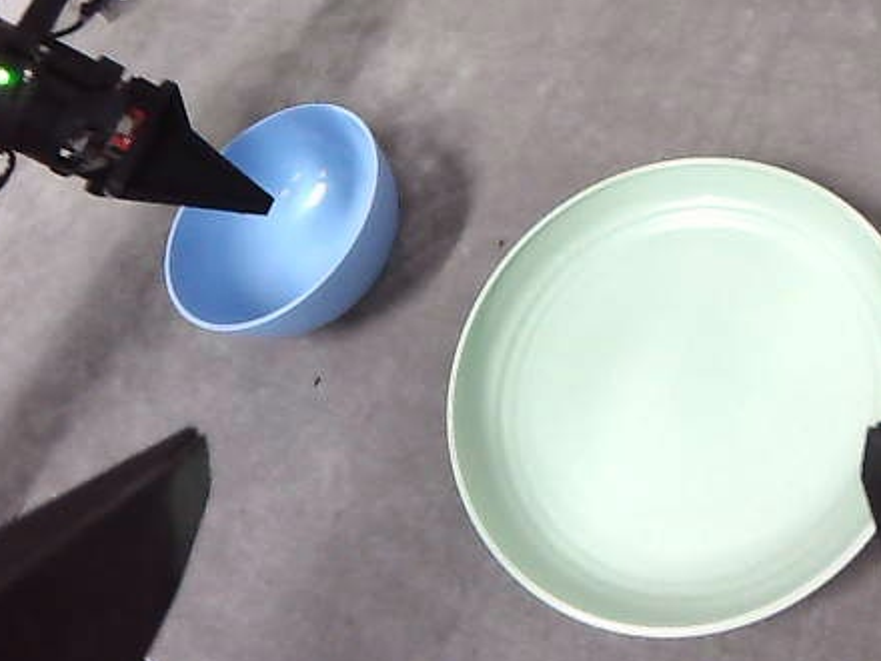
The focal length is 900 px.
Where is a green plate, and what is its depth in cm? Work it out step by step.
Position in the image: (683, 355)
Edge pixels: (575, 618), (792, 175)
Span in the image = sqrt((792 - 575)^2 + (618 - 175)^2) = 493 px
Real span ≈ 19.6 cm
Distance = focal length * real span / span in the image = 900 * 19.6 / 493 = 35.8 cm
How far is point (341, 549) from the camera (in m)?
0.42
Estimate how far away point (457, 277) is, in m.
0.46
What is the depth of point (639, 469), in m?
0.37
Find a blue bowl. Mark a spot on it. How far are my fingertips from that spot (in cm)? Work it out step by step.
Where the fingertips would meet: at (543, 454), depth ≈ 12.3 cm
Blue bowl: at (273, 275), depth ≈ 51.0 cm
Forward = object depth - fingertip depth = 51.0 - 12.3 = 38.7 cm
Right of the fingertips ≈ -15.0 cm
Down from the fingertips ≈ -0.8 cm
Straight-line distance = sqrt(forward^2 + right^2 + down^2) = sqrt(38.7^2 + (-15.0)^2 + (-0.8)^2) = 41.5 cm
